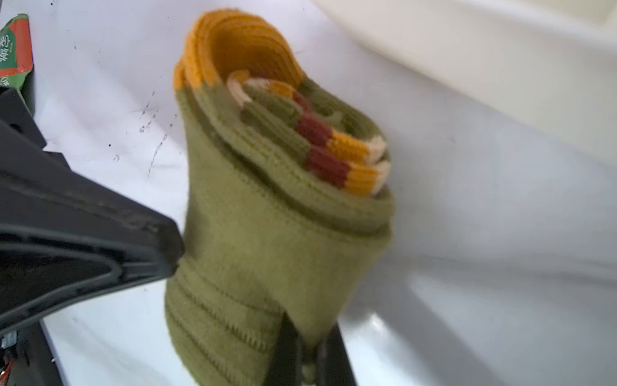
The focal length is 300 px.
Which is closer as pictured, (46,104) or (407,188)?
(407,188)

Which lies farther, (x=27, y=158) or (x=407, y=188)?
(x=407, y=188)

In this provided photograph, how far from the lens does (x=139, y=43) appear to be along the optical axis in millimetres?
191

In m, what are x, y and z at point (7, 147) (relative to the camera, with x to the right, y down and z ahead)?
(-0.076, -0.011, 0.075)

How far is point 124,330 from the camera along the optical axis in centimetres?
20.9

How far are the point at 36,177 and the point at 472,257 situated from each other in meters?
0.123

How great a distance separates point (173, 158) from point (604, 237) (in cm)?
18.5

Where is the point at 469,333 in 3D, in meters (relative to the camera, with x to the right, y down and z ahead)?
(0.050, 0.040, 0.102)

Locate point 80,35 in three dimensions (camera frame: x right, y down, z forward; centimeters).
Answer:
(-18.9, -12.2, 23.4)

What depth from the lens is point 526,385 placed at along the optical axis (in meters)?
0.095

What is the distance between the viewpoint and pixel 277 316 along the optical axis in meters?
0.086

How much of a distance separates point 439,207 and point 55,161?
0.114 meters

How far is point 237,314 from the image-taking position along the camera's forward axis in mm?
91

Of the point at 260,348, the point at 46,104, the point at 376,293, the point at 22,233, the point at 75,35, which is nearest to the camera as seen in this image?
the point at 22,233

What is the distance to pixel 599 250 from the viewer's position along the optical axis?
3.28 inches

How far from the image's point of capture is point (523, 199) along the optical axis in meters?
0.090

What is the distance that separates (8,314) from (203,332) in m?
0.054

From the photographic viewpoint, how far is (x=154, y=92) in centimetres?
18.3

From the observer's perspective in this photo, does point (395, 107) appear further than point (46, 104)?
No

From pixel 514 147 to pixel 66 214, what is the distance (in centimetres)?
12.2

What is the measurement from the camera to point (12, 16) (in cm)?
31.9

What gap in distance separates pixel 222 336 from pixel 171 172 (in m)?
0.110

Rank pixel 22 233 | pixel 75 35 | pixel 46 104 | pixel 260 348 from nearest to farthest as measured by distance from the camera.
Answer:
1. pixel 22 233
2. pixel 260 348
3. pixel 75 35
4. pixel 46 104
